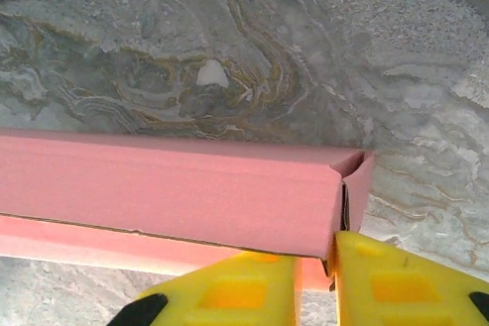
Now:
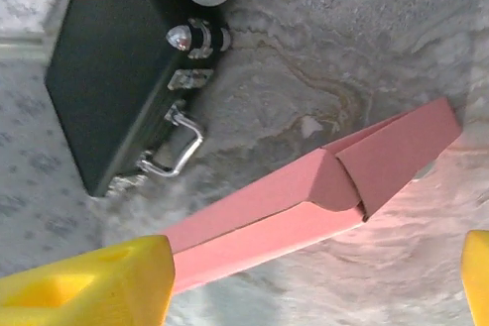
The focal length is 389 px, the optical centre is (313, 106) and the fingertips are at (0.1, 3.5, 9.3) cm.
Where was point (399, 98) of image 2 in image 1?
[341, 109]
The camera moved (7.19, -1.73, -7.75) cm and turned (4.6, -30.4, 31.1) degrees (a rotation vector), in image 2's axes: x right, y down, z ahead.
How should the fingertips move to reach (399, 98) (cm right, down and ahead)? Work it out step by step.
In image 1: (341, 109)
Lens distortion: small
With the camera's turn undone = (341, 109) rotated by (-4.6, 30.4, -31.1) degrees = (575, 62)
Shift in x = 575 - 399 = 176 px
Pixels from centre = 575 - 313 = 262 px
Depth = (focal length * move right - pixels from centre * move ahead) / shift = (389 * 7.19 - 262 * (-7.75)) / 176 = (2796.91 - (-2030.5)) / 176 = 4827.41 / 176 = 27.4 cm
Right of the camera = (x - centre x) * depth / focal length = (399 - 313) * 27.4 / 389 = 6.1 cm
Down from the camera = (y - centre y) * depth / focal length = (98 - 106) * 27.4 / 389 = -0.6 cm
From the fingertips = (right, down, depth) - fingertips = (6.1, -0.6, 27.4) - (0.1, 3.5, 9.3) = (6.0, -4.1, 18.1) cm
Would the fingertips close on that exact spot? no
